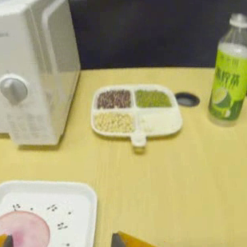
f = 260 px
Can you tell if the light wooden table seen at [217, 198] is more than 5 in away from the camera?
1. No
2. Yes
2
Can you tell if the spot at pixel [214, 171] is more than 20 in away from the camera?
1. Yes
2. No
2
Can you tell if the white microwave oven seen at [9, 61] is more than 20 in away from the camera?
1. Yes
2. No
2
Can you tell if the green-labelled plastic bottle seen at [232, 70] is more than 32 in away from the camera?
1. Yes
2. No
2
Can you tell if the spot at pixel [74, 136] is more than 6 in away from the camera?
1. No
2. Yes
2
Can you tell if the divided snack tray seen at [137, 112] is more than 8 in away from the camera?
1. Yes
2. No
1
